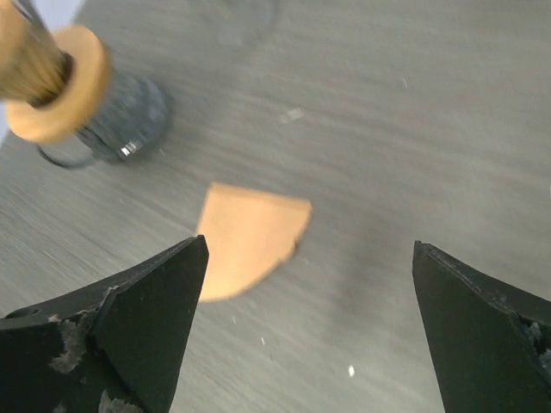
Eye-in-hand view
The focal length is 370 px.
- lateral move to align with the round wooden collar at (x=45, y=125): 239 millimeters left.
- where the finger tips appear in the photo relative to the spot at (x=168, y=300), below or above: Above.
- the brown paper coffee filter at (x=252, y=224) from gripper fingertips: 212 millimeters.
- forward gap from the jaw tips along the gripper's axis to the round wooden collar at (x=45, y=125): 184 millimeters.
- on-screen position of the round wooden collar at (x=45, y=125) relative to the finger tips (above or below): Above.
